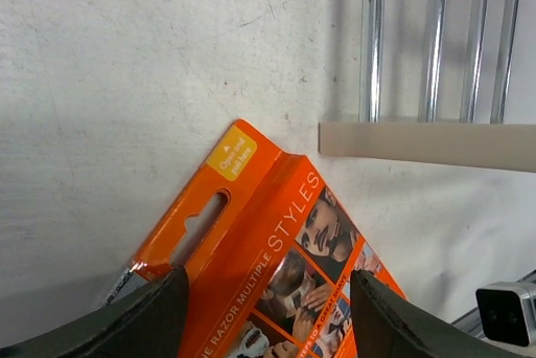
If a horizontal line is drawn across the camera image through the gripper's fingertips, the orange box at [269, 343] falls below it.
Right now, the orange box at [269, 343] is 0.040 meters from the gripper tips.
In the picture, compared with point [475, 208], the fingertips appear lower.
